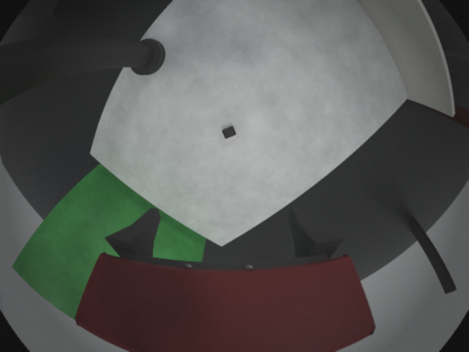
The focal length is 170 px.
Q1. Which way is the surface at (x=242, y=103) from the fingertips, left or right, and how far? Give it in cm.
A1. My estimate is 3.1cm right.

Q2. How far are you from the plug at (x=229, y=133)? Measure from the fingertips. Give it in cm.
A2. My estimate: 26.7cm.

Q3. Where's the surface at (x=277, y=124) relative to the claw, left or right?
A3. Looks like right.

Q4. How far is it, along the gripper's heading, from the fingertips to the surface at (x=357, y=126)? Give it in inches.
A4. 10.6in more.

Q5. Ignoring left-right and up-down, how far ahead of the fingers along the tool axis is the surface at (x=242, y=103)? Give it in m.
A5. Approximately 0.284m.

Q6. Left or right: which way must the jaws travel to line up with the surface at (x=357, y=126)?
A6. From what I can see, right.

